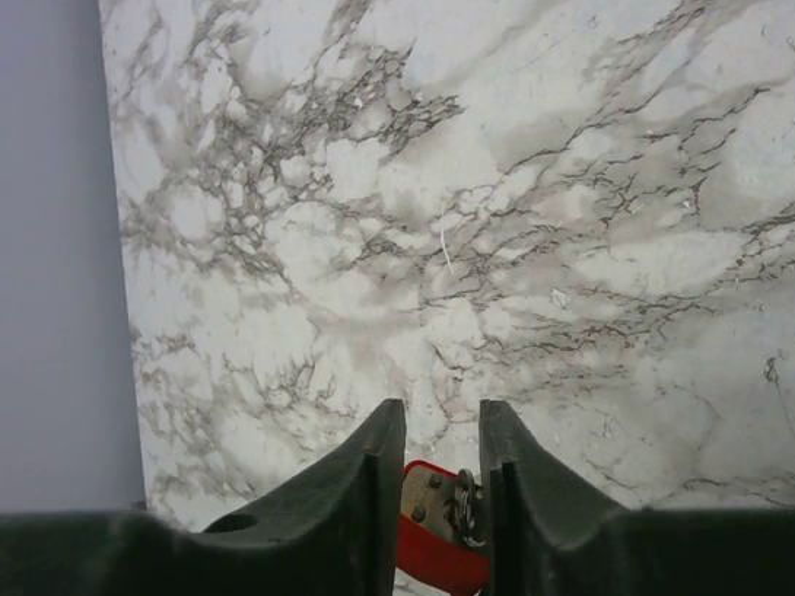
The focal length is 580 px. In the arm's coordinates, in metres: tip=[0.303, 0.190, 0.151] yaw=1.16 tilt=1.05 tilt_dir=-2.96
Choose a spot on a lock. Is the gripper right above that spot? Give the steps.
Lock: at (442, 519)
Spot straight below the gripper: (665, 363)
Offset right in the picture ≈ 0.004 m
Offset up in the picture ≈ -0.028 m
Picture right, in the arm's axes = (cos(yaw), sin(yaw)) = (cos(1.16), sin(1.16)) = (0.399, 0.917)
Picture up, in the arm's axes = (-sin(yaw), cos(yaw)) = (-0.917, 0.399)
Move = offset right × picture right + offset up × picture up = 0.004 × (0.399, 0.917) + (-0.028) × (-0.917, 0.399) = (0.027, -0.008) m
Target = tip + move = (0.303, 0.190) + (0.027, -0.008) = (0.330, 0.182) m
Distance to move = √(0.027² + (-0.008)²) = 0.028 m
Lined up (within 0.02 m)? 0.028 ≥ 0.02, so no
